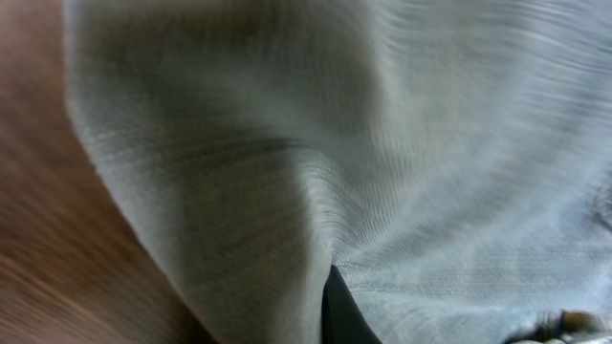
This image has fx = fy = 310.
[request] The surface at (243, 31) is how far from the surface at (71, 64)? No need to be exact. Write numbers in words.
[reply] four centimetres
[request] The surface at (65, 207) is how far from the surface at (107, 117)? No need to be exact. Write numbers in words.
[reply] two centimetres
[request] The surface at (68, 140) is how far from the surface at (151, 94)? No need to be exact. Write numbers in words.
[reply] two centimetres
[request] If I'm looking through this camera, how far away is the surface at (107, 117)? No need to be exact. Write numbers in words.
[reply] seven centimetres
